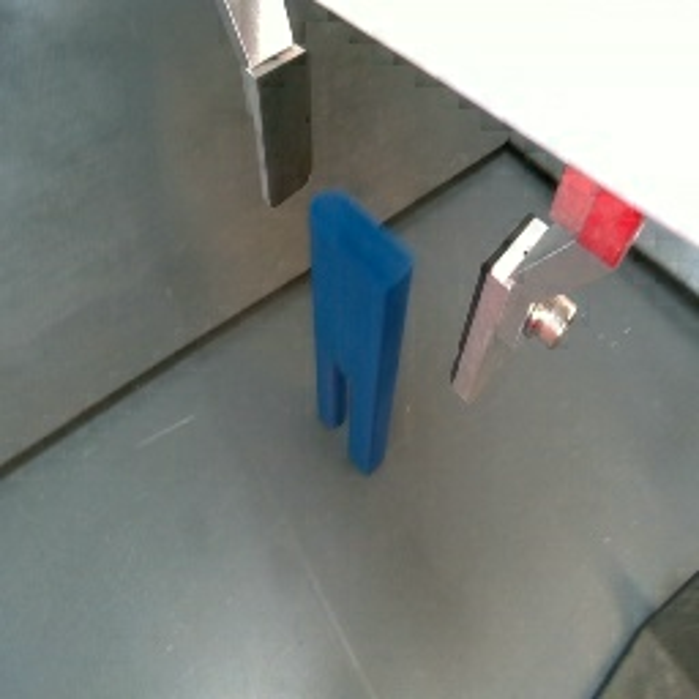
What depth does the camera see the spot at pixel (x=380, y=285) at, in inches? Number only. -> 5.1
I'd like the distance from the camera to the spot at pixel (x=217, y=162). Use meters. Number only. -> 0.231
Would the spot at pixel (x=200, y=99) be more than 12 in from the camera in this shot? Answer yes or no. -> No
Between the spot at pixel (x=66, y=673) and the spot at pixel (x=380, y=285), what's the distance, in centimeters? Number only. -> 17.0
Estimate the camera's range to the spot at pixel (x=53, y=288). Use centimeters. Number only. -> 20.4
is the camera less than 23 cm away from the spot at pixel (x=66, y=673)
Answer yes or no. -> Yes
